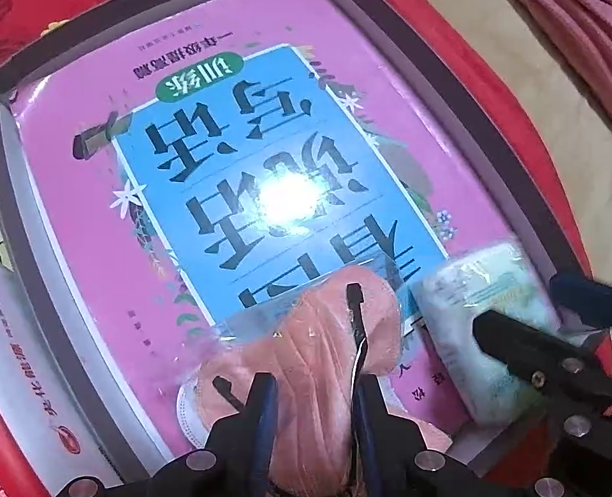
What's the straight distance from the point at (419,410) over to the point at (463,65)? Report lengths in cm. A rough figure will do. 21 centimeters
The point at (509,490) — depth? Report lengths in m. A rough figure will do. 0.06 meters
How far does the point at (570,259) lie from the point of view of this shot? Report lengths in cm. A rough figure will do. 17 centimeters
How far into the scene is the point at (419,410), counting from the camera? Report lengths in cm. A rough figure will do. 17 centimeters
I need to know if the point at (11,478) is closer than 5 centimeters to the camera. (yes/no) no
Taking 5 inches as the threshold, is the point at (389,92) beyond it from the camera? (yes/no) yes
